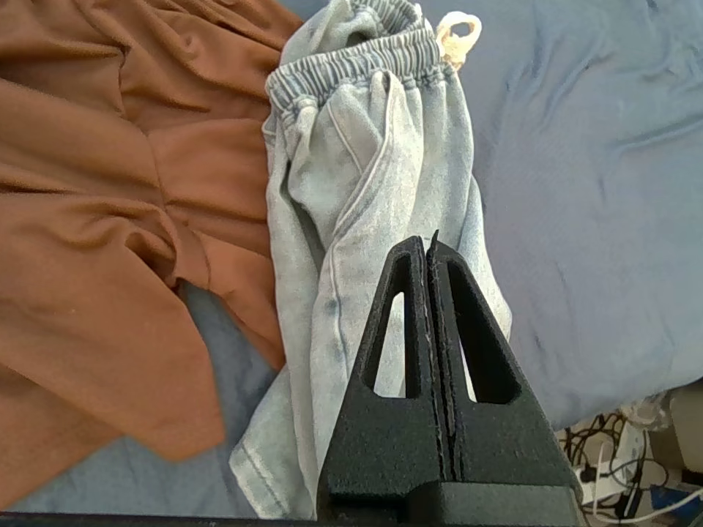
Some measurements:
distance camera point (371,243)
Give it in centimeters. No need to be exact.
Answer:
about 35 cm
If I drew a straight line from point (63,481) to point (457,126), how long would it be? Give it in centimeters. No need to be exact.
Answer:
about 41 cm
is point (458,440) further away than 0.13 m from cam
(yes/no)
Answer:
no
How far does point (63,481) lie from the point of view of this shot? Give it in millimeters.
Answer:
about 320 mm
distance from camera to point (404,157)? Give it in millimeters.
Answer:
about 376 mm
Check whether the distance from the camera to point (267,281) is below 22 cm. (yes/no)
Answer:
no
